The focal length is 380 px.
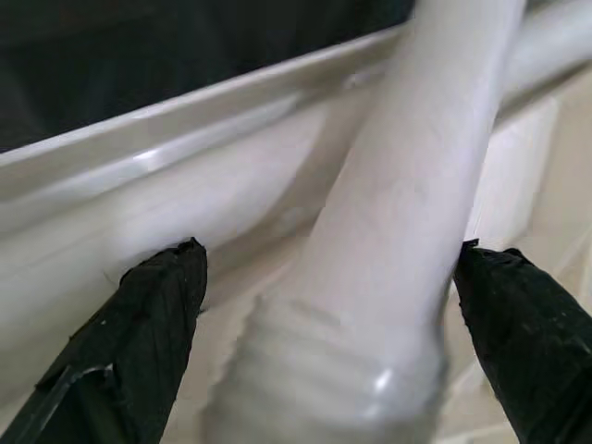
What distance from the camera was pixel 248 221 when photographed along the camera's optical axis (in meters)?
0.098

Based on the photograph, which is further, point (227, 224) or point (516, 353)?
point (227, 224)

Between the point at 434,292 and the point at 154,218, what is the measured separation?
2.85 inches

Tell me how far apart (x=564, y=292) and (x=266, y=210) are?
70mm

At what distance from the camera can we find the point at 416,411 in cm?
8.3

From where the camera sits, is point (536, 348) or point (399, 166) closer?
point (536, 348)

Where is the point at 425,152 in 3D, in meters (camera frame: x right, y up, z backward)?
(0.032, 0.017, -0.095)

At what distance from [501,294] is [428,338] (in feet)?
0.061

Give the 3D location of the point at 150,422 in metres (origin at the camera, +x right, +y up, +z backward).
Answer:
(-0.027, -0.037, -0.068)

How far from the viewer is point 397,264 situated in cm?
8.7

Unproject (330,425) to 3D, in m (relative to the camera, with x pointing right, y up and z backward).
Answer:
(0.006, -0.041, -0.073)

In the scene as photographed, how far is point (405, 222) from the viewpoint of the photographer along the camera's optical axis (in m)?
0.090

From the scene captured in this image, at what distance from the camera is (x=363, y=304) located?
85 millimetres

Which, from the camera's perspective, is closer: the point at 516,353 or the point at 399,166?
the point at 516,353

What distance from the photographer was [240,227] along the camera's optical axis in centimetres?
9.7

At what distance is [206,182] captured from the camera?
0.358ft

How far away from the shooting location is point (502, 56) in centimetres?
10.7

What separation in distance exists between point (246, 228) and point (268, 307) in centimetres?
2.2

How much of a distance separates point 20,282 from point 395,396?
90 millimetres

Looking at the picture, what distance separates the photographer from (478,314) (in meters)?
0.080

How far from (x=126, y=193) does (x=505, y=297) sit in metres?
0.097
